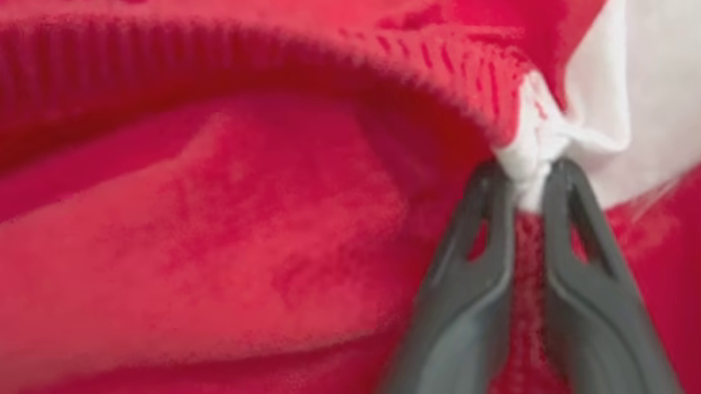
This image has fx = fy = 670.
* **the spot at pixel (560, 240) range from camera:** 8.2 centimetres
* **lens-to-spot at pixel (472, 255) distance:** 8.7 centimetres
* **the spot at pixel (585, 52)–the spot at pixel (671, 267) distance:** 3.5 centimetres
* **the spot at pixel (696, 98) depth:** 8.8 centimetres
